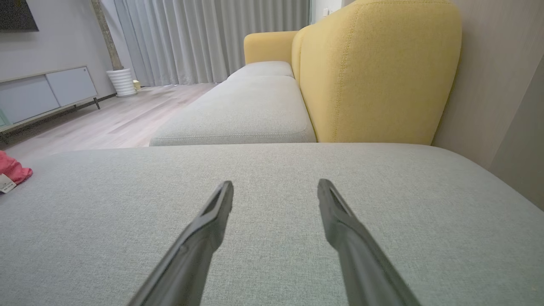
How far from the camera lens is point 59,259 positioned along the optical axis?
0.239 metres

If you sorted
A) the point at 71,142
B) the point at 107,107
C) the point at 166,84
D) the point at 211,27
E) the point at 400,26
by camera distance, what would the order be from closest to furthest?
the point at 400,26
the point at 71,142
the point at 107,107
the point at 211,27
the point at 166,84

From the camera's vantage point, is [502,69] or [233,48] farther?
[233,48]

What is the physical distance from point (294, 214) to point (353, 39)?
448mm

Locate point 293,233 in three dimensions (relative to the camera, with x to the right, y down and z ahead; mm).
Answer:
(26, 78, 253)

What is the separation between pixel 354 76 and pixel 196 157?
1.375 ft

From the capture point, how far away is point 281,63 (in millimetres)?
2341

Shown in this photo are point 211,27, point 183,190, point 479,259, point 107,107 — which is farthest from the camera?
point 211,27

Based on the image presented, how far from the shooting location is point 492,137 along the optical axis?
436 mm

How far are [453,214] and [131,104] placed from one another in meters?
3.226

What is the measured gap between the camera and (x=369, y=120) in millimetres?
554

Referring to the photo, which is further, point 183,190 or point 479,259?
point 183,190

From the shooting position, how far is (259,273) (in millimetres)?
216

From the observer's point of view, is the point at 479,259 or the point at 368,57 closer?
the point at 479,259

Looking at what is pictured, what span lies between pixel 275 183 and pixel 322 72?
1.568 ft

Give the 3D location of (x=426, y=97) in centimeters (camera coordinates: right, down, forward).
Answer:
(38.8, -18.2, 51.7)

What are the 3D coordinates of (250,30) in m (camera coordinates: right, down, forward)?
(-0.349, -2.230, 3.316)

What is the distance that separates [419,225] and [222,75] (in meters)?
3.947

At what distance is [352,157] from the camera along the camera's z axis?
0.409 meters

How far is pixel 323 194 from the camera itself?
0.099 meters

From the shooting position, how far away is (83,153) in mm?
518

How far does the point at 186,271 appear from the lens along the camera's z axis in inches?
2.48

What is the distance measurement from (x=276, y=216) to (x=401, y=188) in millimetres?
200
